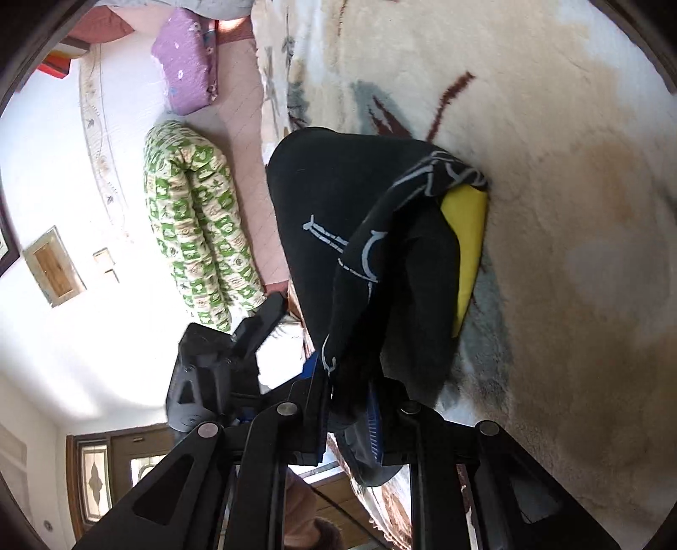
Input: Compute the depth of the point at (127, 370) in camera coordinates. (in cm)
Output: 100.0 cm
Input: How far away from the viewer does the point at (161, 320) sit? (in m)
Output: 0.922 m
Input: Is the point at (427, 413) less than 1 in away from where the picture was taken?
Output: no
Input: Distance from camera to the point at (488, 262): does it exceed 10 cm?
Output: no
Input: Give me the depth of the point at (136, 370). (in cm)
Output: 102.7 cm
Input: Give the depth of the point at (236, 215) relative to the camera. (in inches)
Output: 19.5 in
